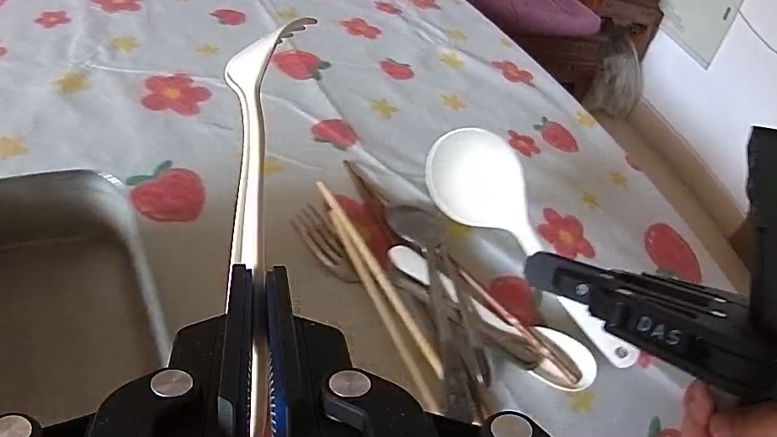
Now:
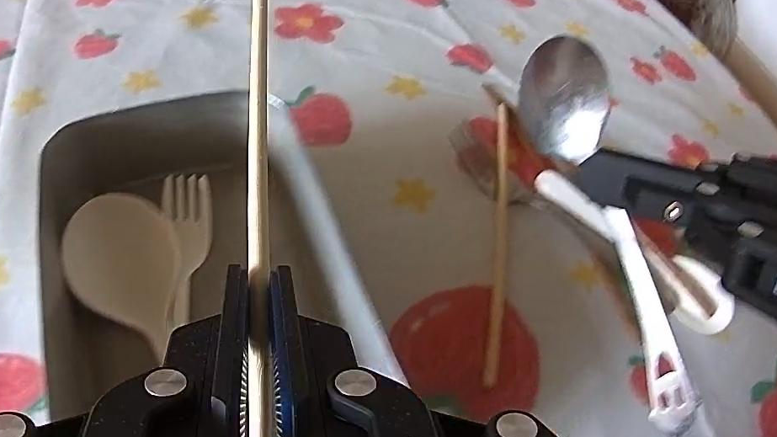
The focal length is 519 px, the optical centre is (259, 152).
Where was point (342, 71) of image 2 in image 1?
[202, 146]
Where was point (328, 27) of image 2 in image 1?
[195, 99]
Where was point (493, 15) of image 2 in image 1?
[367, 88]
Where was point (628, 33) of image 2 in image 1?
[509, 105]
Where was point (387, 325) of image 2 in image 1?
hidden
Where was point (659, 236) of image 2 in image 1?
[518, 313]
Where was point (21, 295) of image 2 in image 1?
out of view
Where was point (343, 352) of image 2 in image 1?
on the gripper
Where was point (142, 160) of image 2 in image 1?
out of view
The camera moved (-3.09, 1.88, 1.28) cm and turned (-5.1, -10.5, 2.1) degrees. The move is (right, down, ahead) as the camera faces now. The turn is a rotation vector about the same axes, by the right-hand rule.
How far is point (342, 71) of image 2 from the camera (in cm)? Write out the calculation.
Match in image 1: (202, 146)
Lens distortion: small
Corrected for the turn = (202, 146) rotated by (5.1, 10.5, -2.1) degrees = (296, 100)
Disparity in x = 296 - 342 = -46 px
Pixels from centre = 296 - 259 = 37 px
Depth = (focal length * move right - pixels from centre * move ahead) / disparity = (519 * (-3.09) - 37 * 1.28) / (-46) = (-1603.71 - 47.36) / (-46) = -1651.07 / (-46) = 35.9 cm
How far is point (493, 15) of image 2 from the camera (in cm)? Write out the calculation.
Match in image 1: (367, 88)
Lens distortion: too large to triangulate
Depth: about 40.8 cm
